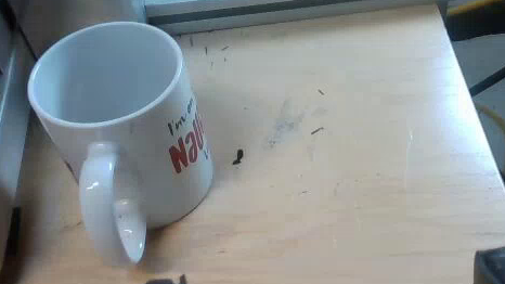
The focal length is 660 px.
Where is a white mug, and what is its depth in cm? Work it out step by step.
Position in the image: (111, 95)
Opposite edges: (84, 29), (169, 221)
Size in pixels = √((169 - 84)² + (221 - 29)²) = 210 px
Physical size ≈ 12.0 cm
Distance from the camera = focal length × physical size / size in pixels = 660 × 12.0 / 210 = 37.7 cm
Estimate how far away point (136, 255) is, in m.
0.36
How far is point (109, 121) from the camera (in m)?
0.33
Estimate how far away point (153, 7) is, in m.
0.49
